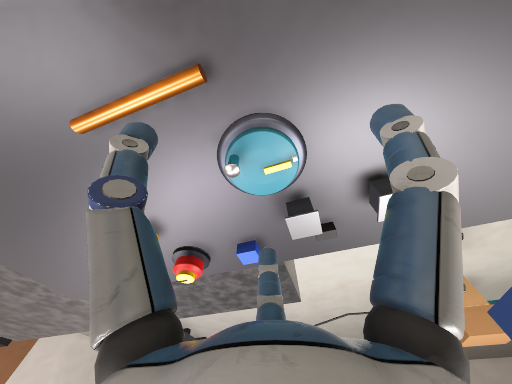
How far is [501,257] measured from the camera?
2.084 m

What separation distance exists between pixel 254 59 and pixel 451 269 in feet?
1.123

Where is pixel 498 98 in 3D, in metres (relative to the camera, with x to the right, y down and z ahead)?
(0.426, -0.164, 0.327)

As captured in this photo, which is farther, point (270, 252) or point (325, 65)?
point (325, 65)

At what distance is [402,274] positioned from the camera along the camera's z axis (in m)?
0.047

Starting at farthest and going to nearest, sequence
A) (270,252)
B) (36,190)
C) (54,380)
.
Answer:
(54,380) → (36,190) → (270,252)

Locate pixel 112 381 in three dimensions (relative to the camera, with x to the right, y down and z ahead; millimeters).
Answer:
(-27, 35, 35)

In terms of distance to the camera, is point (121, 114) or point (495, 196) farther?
point (495, 196)

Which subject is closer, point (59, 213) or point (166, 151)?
point (166, 151)

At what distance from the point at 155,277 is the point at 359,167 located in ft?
1.471

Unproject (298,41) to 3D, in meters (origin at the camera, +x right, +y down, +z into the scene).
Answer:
(0.064, -0.227, 0.282)

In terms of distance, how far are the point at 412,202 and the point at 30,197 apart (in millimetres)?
738

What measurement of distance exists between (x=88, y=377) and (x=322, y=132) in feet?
19.577

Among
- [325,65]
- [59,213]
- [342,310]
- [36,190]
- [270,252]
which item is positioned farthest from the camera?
[342,310]

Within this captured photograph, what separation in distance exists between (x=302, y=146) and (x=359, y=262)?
228.6 centimetres

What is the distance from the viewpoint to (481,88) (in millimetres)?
318

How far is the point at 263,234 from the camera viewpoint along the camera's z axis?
1.800 ft

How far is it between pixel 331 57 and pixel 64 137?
0.519m

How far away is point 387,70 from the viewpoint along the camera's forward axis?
30.3 cm

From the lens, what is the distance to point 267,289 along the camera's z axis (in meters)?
0.136

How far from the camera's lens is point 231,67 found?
0.302m

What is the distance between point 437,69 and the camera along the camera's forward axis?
302 mm

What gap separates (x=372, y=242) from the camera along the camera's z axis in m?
0.569
